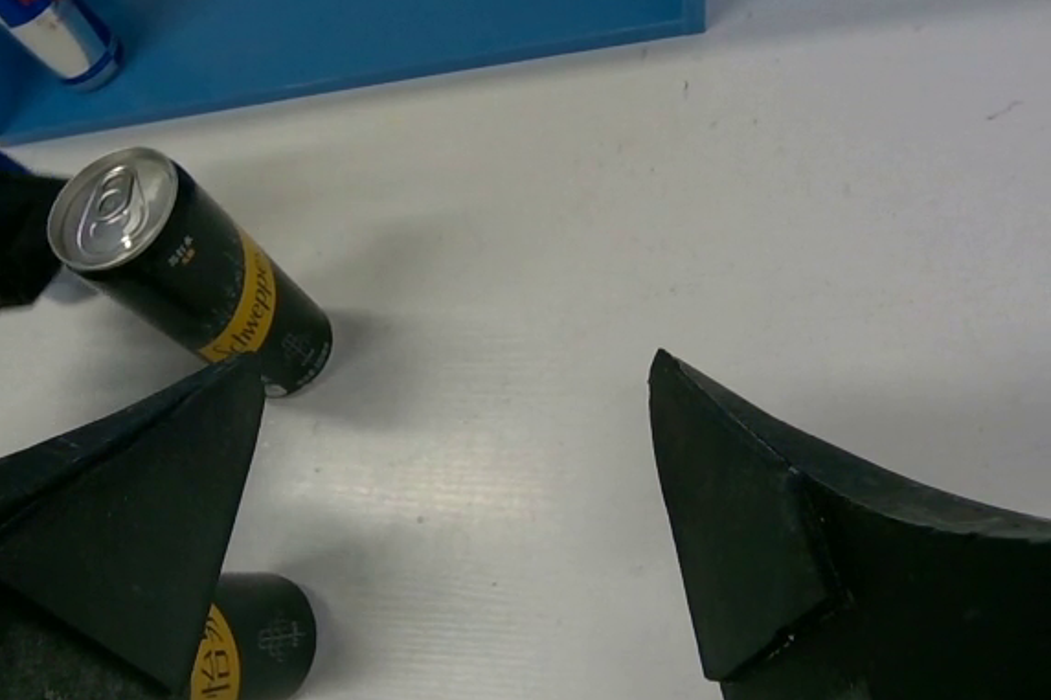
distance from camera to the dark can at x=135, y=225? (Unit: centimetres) Roughly 26 cm.
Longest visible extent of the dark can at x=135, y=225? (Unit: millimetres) Roughly 146 mm.
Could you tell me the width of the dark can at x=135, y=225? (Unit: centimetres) Roughly 5 cm.
